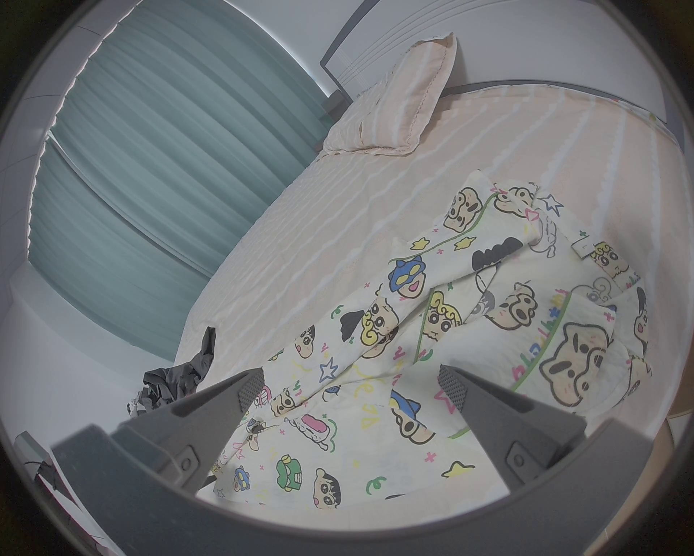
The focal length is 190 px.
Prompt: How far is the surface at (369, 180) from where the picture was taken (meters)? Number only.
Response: 0.392

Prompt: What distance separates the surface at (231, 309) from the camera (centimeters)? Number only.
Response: 52.3

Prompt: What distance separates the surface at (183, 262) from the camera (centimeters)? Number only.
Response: 130.0

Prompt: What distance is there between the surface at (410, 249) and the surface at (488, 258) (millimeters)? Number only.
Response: 89

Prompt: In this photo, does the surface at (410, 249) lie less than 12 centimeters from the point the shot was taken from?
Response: No

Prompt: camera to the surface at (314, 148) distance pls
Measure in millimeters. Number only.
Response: 1303

